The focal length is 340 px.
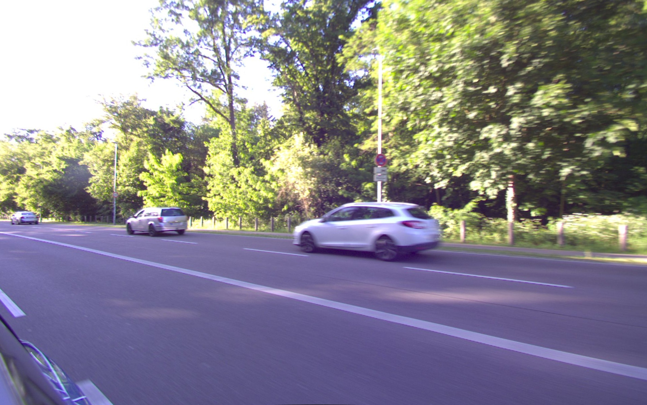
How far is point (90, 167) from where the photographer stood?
128 feet

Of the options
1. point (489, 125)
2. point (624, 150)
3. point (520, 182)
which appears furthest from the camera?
point (520, 182)

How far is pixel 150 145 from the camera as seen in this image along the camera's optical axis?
3819cm

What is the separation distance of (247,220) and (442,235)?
20.3m

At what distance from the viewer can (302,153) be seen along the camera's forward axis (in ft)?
71.3

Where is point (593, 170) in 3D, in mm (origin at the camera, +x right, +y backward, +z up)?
(8573, -10491, 939)

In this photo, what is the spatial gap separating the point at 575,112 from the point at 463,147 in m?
4.09

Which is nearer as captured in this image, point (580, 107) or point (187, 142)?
point (580, 107)

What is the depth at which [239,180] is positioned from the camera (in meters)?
26.4

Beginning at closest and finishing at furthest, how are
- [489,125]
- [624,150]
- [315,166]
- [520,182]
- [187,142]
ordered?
[624,150] → [489,125] → [520,182] → [315,166] → [187,142]

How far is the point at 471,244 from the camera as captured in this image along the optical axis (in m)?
7.60

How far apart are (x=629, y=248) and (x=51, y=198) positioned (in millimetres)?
54089

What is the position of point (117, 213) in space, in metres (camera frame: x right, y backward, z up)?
(-23.26, -38.91, -1.39)

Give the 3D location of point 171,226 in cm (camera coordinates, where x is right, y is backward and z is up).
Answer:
(-694, -1582, -116)

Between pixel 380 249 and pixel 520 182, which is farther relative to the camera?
pixel 520 182

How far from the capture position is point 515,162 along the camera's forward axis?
12043 millimetres

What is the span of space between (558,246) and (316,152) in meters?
17.3

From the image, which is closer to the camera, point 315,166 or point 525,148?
point 525,148

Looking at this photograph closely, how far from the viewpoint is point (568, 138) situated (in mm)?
12674

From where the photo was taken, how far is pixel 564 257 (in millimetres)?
8783

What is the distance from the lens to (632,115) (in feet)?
31.3

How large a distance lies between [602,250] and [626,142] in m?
3.40

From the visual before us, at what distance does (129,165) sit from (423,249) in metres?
37.3
